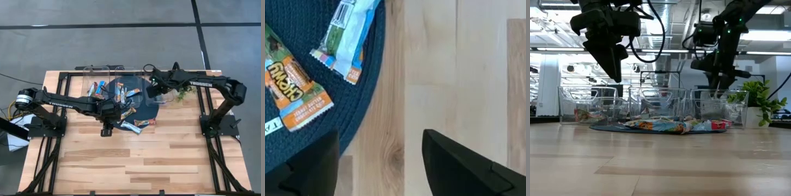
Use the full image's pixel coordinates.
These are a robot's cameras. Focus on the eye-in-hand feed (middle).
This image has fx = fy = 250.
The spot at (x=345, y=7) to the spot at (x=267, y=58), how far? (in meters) That's roughly 0.070 m.
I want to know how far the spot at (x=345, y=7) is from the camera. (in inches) Depth: 7.2 in.
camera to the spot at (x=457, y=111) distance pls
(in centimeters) Somewhere near 22.3 cm.
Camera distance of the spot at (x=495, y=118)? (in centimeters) It's about 22.8 cm away.
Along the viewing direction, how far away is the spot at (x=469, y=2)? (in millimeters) About 225 mm from the camera.
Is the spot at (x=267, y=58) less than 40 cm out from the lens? yes
